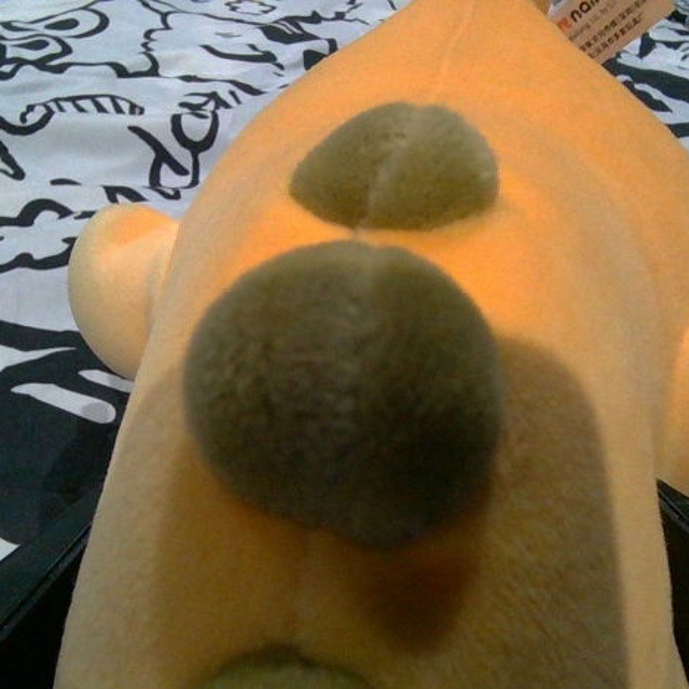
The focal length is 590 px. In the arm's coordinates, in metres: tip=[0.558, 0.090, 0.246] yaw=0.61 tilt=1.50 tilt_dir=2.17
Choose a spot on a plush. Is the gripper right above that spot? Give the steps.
Plush: at (365, 649)
Going straight down, the gripper lands at: (374, 492)
Gap right in the picture ~ -0.005 m
Gap up in the picture ~ -0.038 m
Picture right, in the arm's axes = (cos(yaw), sin(yaw)) = (cos(0.61), sin(0.61)) = (0.820, 0.573)
Picture up, in the arm's axes = (-sin(yaw), cos(yaw)) = (-0.573, 0.820)
Move = gap right * picture right + gap up * picture up = -0.005 * (0.820, 0.573) + (-0.038) * (-0.573, 0.820) = (0.018, -0.034) m
Goal = tip + move = (0.558, 0.090) + (0.018, -0.034) = (0.576, 0.056) m
Distance to move = sqrt(0.018**2 + (-0.034)**2) = 0.038 m
Lined up (within 0.02 m)? 0.038 >= 0.02, so no
